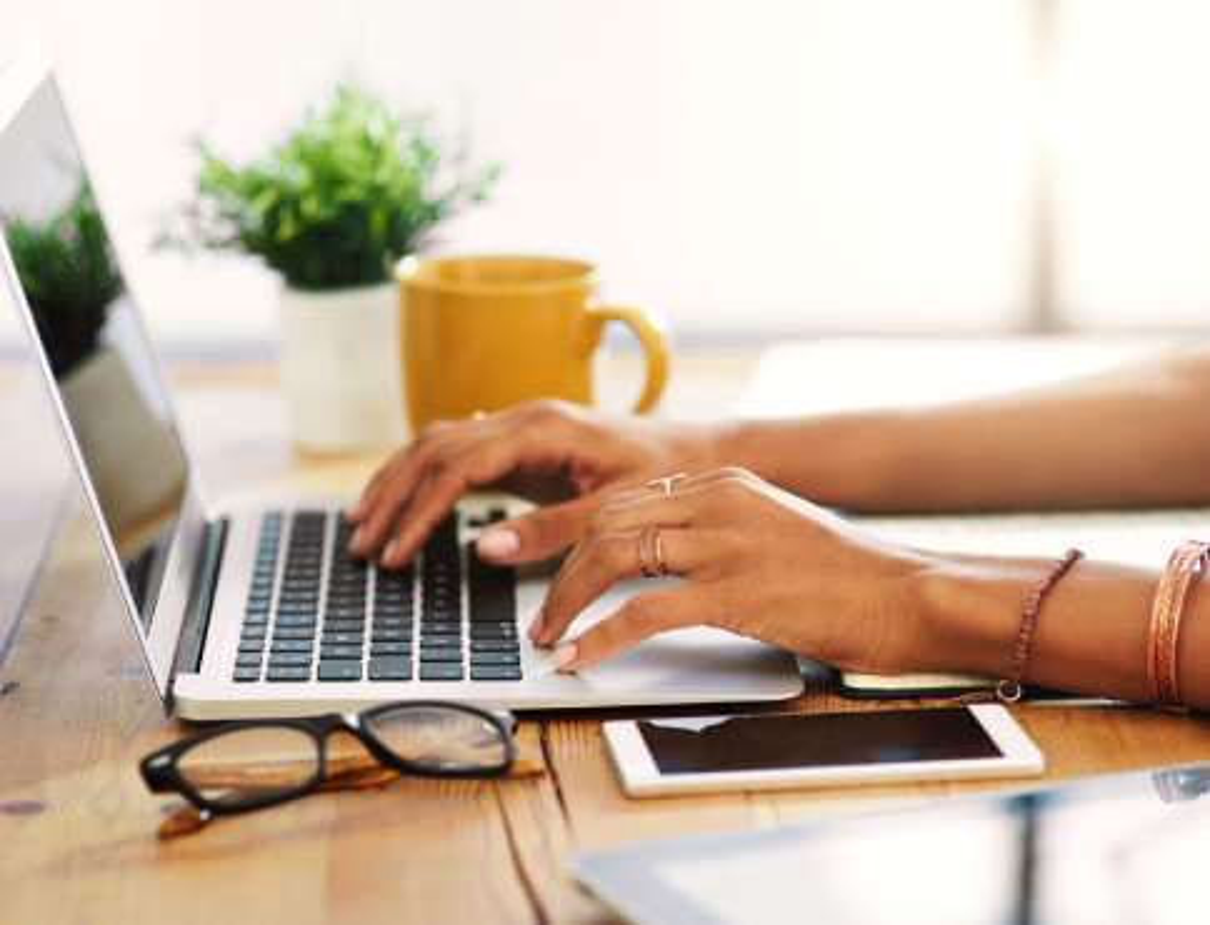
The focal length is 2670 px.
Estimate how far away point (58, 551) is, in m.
1.154
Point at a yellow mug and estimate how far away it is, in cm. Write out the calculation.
Pixel: (508, 333)
Edge pixels: (401, 331), (666, 338)
Apparent span = √((666 - 401)² + (338 - 331)²) = 265 px
True span ≈ 11.9 cm
Distance = focal length × true span / apparent span = 2670 × 11.9 / 265 = 119.9 cm
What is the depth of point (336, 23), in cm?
167.4
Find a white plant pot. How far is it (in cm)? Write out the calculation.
Pixel: (343, 368)
Edge pixels: (338, 291), (348, 451)
Apparent span = √((348 - 338)² + (451 - 291)²) = 160 px
True span ≈ 7.6 cm
Distance = focal length × true span / apparent span = 2670 × 7.6 / 160 = 126.8 cm
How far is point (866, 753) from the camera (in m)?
0.876
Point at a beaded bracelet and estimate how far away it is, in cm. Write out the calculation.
Pixel: (1028, 626)
Edge pixels: (1001, 701), (1073, 548)
Apparent span = √((1073 - 1001)² + (701 - 548)²) = 169 px
True span ≈ 5.8 cm
Distance = focal length × true span / apparent span = 2670 × 5.8 / 169 = 91.6 cm
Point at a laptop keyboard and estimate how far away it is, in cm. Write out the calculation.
Pixel: (373, 611)
Edge pixels: (248, 598), (516, 623)
Apparent span = √((516 - 248)² + (623 - 598)²) = 269 px
True span ≈ 10.0 cm
Distance = focal length × true span / apparent span = 2670 × 10.0 / 269 = 99.3 cm
